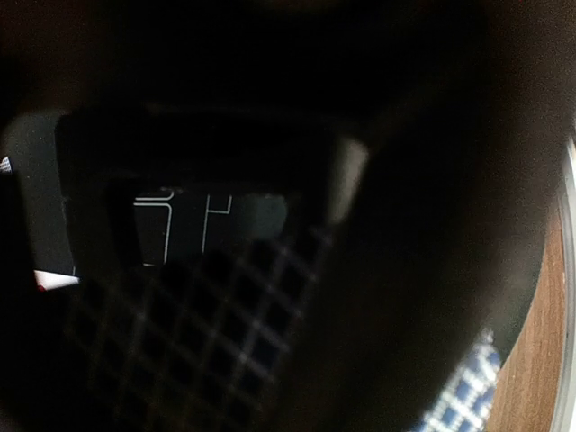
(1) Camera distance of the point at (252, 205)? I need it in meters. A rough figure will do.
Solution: About 0.15 meters from the camera.
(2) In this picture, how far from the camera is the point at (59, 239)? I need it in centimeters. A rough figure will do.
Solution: Maybe 15 centimeters.
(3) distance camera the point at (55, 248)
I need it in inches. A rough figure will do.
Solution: That's 6 inches.
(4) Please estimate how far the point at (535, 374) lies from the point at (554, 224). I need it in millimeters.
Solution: Estimated: 91 millimeters.
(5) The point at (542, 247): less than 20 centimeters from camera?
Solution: yes
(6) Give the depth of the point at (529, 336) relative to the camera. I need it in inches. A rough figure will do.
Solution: It's about 5 inches away.
